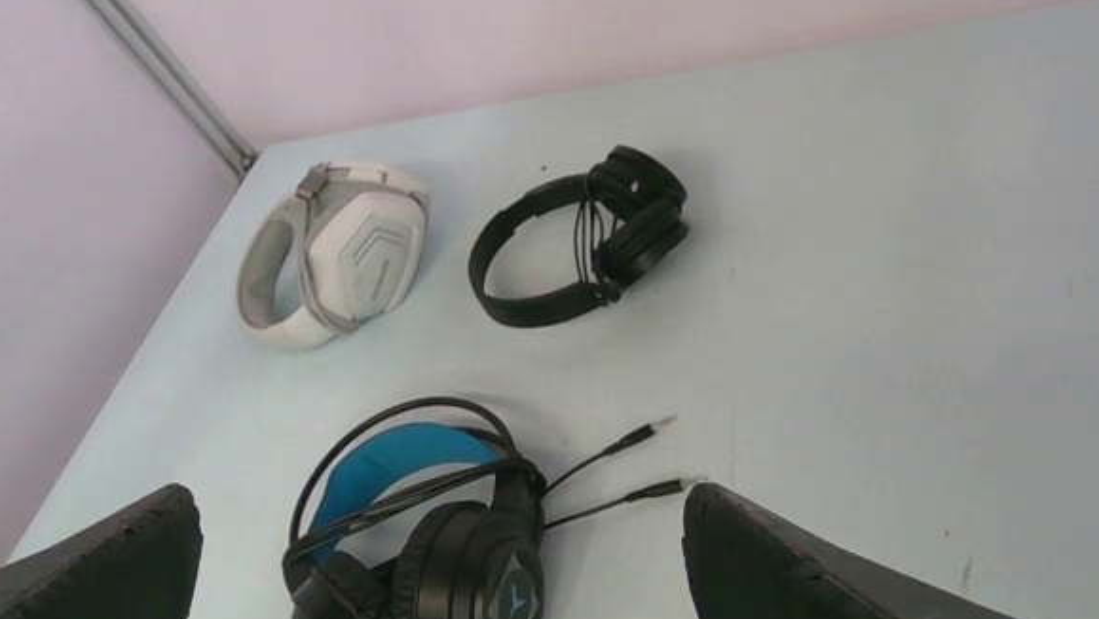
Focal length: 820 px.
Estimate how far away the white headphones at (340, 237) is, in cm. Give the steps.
Actual size ≈ 17.1 cm
Endpoints: (296, 348), (370, 163)
Apparent size = √((370 − 296)² + (348 − 163)²) = 199 px
Depth = focal length × actual size ÷ apparent size = 820 × 17.1 ÷ 199 = 70.5 cm
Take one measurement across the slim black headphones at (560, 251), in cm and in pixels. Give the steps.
Actual size ≈ 18.8 cm
Endpoints: (476, 295), (684, 189)
Apparent size = √((684 − 476)² + (295 − 189)²) = 233 px
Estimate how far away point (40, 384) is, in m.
0.891
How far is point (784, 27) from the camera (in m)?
0.654
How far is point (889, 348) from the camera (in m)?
0.479
